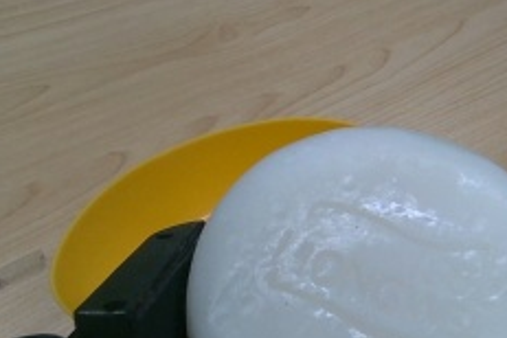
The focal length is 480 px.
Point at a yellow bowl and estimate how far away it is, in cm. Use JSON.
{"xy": [143, 203], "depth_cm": 17.2}
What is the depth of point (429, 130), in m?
0.263
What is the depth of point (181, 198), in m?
0.180
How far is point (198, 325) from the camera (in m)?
0.074
